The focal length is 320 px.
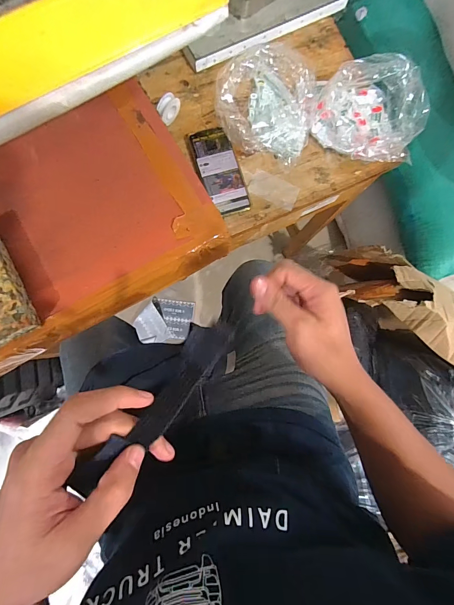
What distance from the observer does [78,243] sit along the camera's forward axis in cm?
43.6

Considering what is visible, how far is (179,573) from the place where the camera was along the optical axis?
9.98 inches

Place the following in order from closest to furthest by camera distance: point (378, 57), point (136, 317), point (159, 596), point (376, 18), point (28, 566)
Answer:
point (28, 566), point (159, 596), point (378, 57), point (376, 18), point (136, 317)

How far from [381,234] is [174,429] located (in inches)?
38.12

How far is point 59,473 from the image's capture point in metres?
0.21

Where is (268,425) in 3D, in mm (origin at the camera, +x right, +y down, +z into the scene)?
(58, 175, 457)

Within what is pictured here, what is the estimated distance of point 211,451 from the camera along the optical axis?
0.42 m

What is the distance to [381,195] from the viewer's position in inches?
40.58

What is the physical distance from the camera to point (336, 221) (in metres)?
1.32

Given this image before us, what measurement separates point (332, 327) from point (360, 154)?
1.435 ft

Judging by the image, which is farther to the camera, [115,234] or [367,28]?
[367,28]

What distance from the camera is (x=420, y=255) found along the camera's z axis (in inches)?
38.04

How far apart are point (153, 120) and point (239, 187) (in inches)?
7.45

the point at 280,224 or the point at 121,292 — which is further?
the point at 280,224

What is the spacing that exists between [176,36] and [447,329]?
0.87 metres

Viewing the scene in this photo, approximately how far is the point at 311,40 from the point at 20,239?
2.203ft

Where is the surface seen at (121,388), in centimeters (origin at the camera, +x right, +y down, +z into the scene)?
(-7.3, 6.0, 22.4)

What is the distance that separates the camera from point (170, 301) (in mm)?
1283

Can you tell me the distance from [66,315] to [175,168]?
0.25 metres

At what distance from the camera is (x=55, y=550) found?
0.19 metres

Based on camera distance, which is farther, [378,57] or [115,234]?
[378,57]

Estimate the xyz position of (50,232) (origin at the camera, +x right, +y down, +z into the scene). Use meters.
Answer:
(-0.235, -0.093, 0.428)

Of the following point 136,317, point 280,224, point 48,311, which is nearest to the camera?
point 48,311
